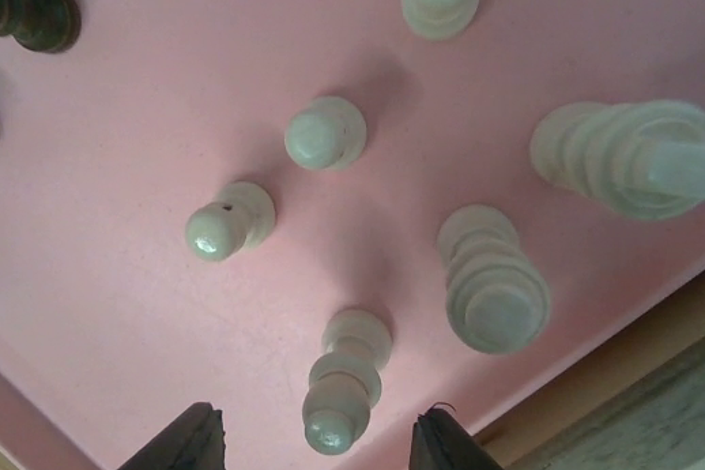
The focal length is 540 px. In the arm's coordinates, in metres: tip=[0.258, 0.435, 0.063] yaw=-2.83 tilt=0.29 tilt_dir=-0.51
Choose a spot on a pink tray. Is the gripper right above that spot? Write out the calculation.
Pink tray: pixel (90, 329)
Spot straight below the gripper: (324, 430)
Gap right in the picture ≈ -0.076 m
Gap up in the picture ≈ -0.003 m
Picture right, in the arm's axes = (cos(yaw), sin(yaw)) = (cos(-2.83), sin(-2.83)) = (-0.952, -0.307)
Picture up, in the arm's axes = (-sin(yaw), cos(yaw)) = (0.307, -0.952)
Move = gap right × picture right + gap up × picture up = -0.076 × (-0.952, -0.307) + (-0.003) × (0.307, -0.952) = (0.071, 0.026) m
Goal = tip + move = (0.258, 0.435) + (0.071, 0.026) = (0.329, 0.461) m
Length of the move = √(0.071² + 0.026²) = 0.076 m
Lined up (within 0.02 m)? 0.076 ≥ 0.02, so no
